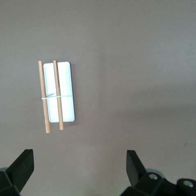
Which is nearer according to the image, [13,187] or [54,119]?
[13,187]

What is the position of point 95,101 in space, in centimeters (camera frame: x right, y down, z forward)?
(-1.2, 1.6, 64.2)

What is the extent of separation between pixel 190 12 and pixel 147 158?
0.585m

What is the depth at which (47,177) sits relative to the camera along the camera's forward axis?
26.98 inches

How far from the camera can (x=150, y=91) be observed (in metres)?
0.635

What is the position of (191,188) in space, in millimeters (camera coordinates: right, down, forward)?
(54, 53, 93)

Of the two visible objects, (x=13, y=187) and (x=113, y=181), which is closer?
(x=13, y=187)

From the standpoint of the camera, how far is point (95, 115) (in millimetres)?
649

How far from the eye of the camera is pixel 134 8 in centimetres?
59.8

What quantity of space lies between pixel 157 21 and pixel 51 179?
2.557 ft

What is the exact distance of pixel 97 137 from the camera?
660mm

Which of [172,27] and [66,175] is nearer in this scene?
[172,27]

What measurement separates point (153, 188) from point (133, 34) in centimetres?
60.1

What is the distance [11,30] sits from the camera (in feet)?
2.011

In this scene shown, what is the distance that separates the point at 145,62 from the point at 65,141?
1.494 ft

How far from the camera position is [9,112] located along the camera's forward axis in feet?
2.141

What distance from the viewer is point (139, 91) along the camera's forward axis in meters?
0.635
